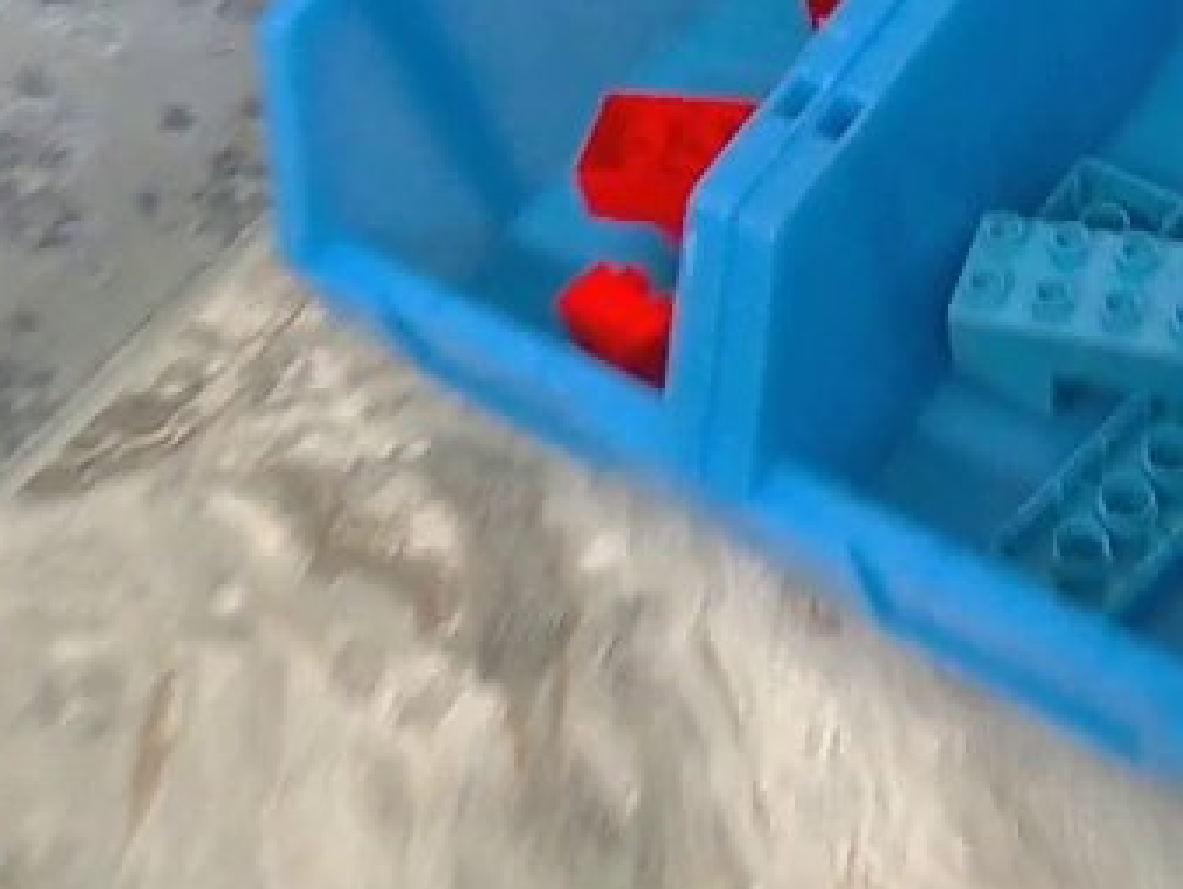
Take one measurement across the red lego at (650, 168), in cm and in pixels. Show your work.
Actual size ≈ 3.7 cm
Endpoints: (628, 218), (682, 96)
Apparent size = √((682 − 628)² + (218 − 96)²) = 133 px
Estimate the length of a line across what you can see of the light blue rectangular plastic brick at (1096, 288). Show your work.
Actual size ≈ 3.8 cm
Endpoints: (1080, 387), (1106, 232)
Apparent size = √((1106 − 1080)² + (387 − 232)²) = 157 px
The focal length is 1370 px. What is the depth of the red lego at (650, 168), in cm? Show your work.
Depth = focal length × actual size ÷ apparent size = 1370 × 3.7 ÷ 133 = 38.1 cm
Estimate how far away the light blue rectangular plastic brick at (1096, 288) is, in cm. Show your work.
Depth = focal length × actual size ÷ apparent size = 1370 × 3.8 ÷ 157 = 33.2 cm
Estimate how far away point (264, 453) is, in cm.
42.6
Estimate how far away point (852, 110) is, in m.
0.287
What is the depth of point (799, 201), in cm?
27.4
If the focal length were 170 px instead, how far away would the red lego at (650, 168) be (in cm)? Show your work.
Depth = focal length × actual size ÷ apparent size = 170 × 3.7 ÷ 133 = 4.7 cm
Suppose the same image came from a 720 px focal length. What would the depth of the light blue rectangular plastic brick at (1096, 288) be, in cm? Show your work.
Depth = focal length × actual size ÷ apparent size = 720 × 3.8 ÷ 157 = 17.4 cm
